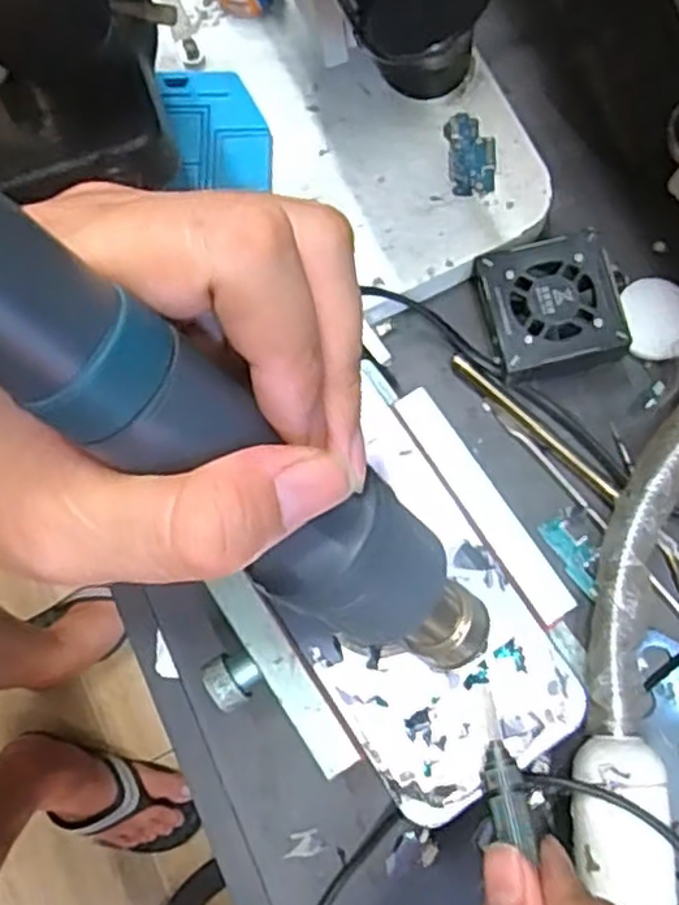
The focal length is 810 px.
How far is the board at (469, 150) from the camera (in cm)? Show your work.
Edge pixels: (466, 113), (478, 197)
Physical span ~ 3.9 cm
Span in the image = sqrt((478 - 466)**2 + (197 - 113)**2) = 85 px
Distance from the camera = focal length * physical span / span in the image = 810 * 3.9 / 85 = 37.2 cm
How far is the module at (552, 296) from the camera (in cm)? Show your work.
Edge pixels: (486, 324), (617, 288)
Physical span ~ 6.2 cm
Span in the image = sqrt((617 - 486)**2 + (324 - 288)**2) = 136 px
Distance from the camera = focal length * physical span / span in the image = 810 * 6.2 / 136 = 36.9 cm
